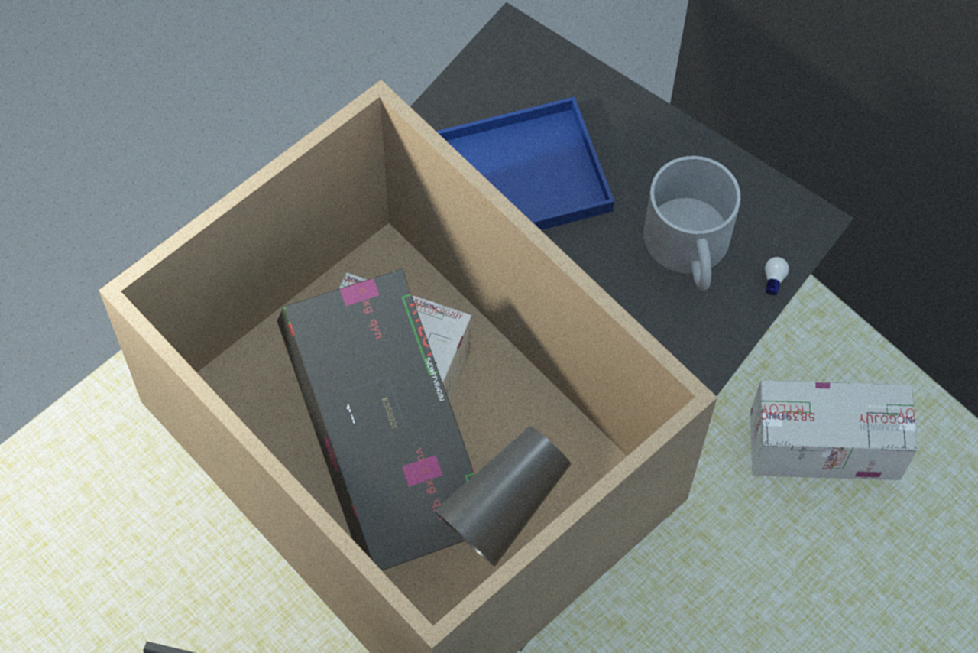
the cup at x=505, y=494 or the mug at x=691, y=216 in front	the cup
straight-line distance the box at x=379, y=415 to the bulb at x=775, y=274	0.42 m
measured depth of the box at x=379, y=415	1.58 m
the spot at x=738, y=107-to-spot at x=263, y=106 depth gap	0.35 m
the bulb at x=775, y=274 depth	1.76 m
